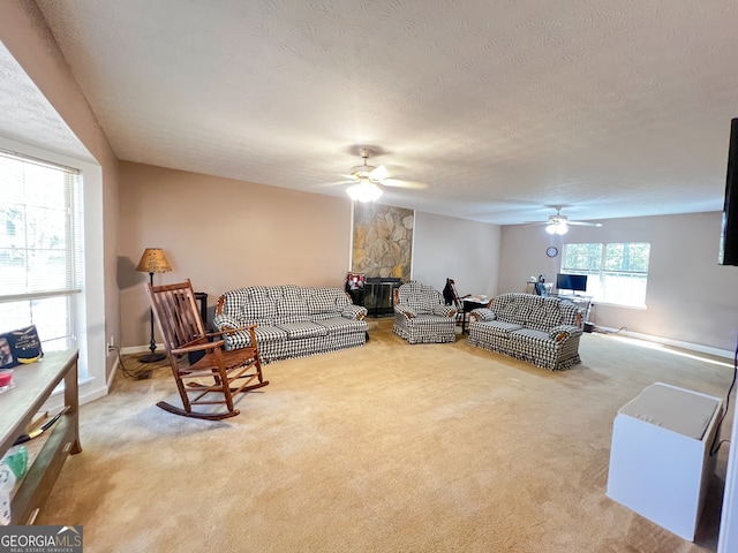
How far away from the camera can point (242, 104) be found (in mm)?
2086

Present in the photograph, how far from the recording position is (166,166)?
12.6 feet

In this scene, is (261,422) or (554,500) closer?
(554,500)

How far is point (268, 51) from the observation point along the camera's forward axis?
1.53m

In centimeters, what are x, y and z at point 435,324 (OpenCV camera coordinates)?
(107, 77, 490)

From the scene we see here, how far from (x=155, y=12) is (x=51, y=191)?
1978 millimetres

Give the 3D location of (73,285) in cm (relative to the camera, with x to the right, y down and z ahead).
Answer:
(-251, 7, 257)

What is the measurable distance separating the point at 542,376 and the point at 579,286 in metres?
3.72

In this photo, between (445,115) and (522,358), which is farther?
(522,358)

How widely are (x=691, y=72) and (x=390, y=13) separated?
1576mm

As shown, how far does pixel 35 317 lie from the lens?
2316 mm

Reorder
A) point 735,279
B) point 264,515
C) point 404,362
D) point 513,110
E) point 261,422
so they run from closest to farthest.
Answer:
point 264,515 < point 513,110 < point 261,422 < point 404,362 < point 735,279

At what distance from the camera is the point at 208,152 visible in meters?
3.18

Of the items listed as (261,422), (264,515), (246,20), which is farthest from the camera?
(261,422)

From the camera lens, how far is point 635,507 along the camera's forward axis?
1714mm

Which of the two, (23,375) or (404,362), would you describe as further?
(404,362)

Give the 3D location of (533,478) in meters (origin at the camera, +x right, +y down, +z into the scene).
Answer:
(1.04, 1.28, 1.92)

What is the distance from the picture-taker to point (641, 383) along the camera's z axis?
3590 mm

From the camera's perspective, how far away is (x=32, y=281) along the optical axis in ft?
7.47

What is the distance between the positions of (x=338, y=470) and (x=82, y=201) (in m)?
2.96

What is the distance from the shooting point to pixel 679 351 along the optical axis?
5.01 meters

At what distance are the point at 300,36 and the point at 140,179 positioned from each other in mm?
3509

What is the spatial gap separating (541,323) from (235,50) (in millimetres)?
4773
